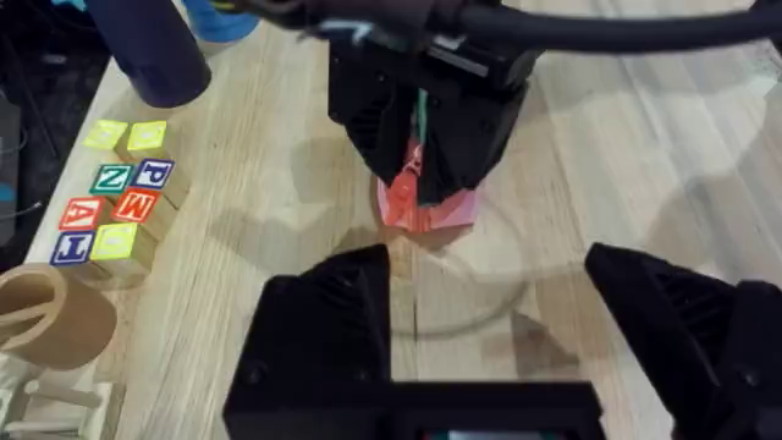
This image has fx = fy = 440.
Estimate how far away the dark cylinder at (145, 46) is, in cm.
39.5
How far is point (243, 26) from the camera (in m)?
0.49
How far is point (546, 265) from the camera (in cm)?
34.1
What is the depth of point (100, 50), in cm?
181.6
